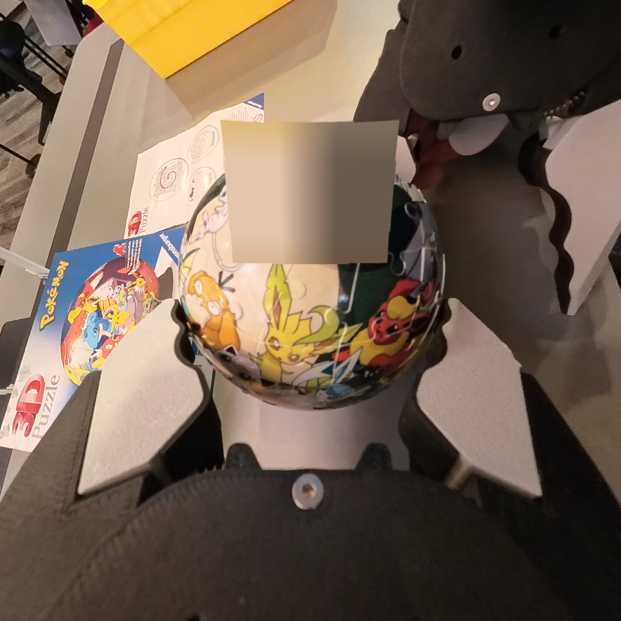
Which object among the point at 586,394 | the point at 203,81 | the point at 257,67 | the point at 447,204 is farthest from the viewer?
the point at 203,81

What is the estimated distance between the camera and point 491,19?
9.3 cm

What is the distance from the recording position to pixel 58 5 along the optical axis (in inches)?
87.55

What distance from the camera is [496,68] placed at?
0.099 m

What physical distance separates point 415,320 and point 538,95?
0.323 feet

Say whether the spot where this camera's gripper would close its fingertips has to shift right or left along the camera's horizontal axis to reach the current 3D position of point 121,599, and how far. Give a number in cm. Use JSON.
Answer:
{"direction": "left", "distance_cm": 2.8}

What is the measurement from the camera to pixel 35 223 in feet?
1.471

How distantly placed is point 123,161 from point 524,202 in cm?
49.9

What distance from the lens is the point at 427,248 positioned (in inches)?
3.69

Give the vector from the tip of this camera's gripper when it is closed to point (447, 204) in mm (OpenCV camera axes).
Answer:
(103, -69, 54)

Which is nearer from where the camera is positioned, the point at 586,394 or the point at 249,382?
the point at 249,382

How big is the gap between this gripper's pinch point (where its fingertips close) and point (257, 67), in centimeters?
35.2

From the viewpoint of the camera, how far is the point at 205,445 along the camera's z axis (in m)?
0.072

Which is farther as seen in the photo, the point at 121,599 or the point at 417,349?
the point at 417,349

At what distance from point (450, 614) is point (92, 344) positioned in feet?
0.934

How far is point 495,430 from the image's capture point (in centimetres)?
6.3

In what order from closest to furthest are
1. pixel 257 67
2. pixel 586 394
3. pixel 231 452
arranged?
1. pixel 231 452
2. pixel 586 394
3. pixel 257 67

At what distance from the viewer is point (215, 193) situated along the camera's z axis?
0.097m

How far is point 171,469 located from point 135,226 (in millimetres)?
367

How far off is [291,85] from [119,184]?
0.910 feet

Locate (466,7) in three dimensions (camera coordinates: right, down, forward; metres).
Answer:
(0.056, -0.109, 0.094)

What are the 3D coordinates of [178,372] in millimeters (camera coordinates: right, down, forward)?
(-40, 19, 79)

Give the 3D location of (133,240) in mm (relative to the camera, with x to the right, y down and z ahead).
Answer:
(-166, -66, 245)

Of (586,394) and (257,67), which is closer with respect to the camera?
(586,394)

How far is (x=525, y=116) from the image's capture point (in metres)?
0.106

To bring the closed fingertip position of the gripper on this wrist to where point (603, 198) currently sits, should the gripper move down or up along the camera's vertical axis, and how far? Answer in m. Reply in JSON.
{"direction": "up", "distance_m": 0.037}

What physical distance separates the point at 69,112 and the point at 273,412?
72.7 centimetres
